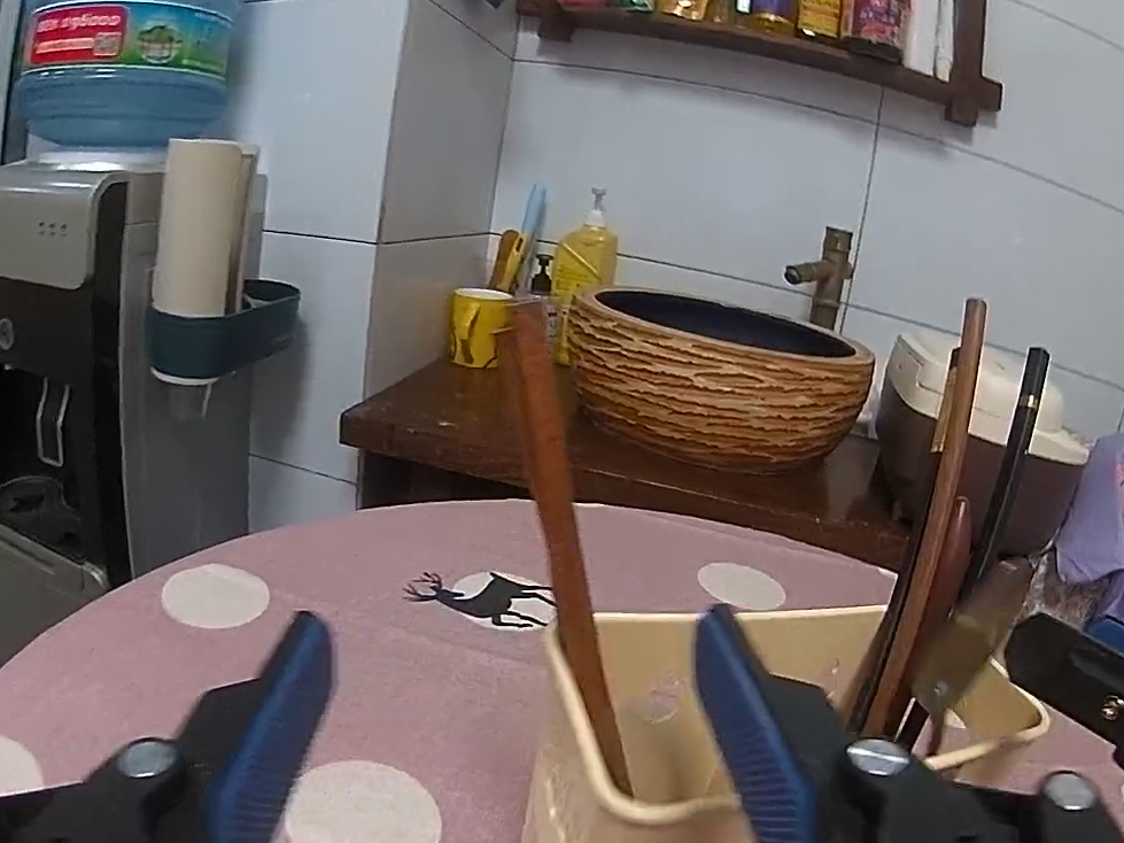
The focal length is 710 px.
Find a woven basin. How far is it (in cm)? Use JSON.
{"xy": [699, 379], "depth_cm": 67.9}
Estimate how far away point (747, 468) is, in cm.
72.6
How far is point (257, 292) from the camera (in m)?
0.748
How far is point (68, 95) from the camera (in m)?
0.547
